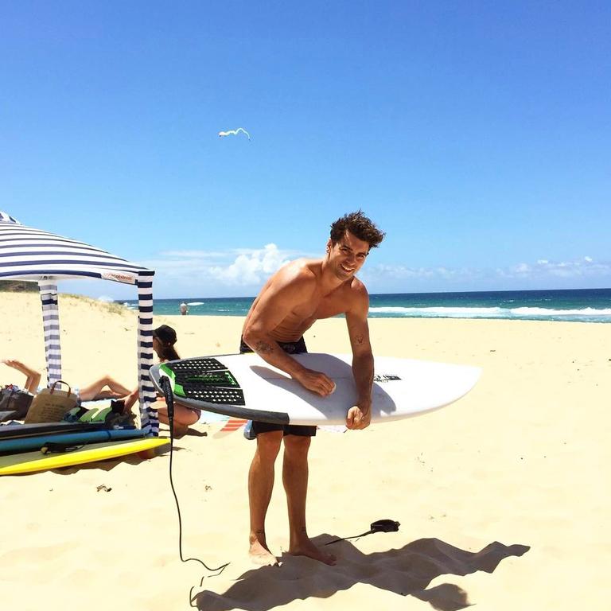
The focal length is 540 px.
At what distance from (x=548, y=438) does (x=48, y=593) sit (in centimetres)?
421

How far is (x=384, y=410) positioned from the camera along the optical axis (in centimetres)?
297

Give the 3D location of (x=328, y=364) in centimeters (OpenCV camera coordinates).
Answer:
(14, 35, 324)

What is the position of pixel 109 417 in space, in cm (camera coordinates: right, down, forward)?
(-186, 106, 516)

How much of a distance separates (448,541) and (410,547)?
25 centimetres

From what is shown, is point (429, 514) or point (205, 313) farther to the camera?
point (205, 313)

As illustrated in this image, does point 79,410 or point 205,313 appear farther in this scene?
point 205,313

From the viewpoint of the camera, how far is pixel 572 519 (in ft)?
10.6

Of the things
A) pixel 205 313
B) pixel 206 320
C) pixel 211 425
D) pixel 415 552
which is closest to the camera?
pixel 415 552

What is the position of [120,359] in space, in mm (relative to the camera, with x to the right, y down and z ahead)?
(-3829, 1112, 11258)

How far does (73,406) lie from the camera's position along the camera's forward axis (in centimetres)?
543

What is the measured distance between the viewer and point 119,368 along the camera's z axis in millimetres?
10156

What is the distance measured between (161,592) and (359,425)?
3.90 ft

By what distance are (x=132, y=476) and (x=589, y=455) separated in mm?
3612

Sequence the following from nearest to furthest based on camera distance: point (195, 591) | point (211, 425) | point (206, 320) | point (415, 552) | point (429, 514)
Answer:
point (195, 591) → point (415, 552) → point (429, 514) → point (211, 425) → point (206, 320)

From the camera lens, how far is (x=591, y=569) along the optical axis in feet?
8.63

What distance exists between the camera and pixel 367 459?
4.54 m

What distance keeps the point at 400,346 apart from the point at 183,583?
37.4ft

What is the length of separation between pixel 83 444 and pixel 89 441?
0.18 ft

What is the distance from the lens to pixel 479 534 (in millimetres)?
3217

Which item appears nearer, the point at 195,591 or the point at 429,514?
the point at 195,591

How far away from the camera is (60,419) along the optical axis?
5305mm

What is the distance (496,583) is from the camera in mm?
2545
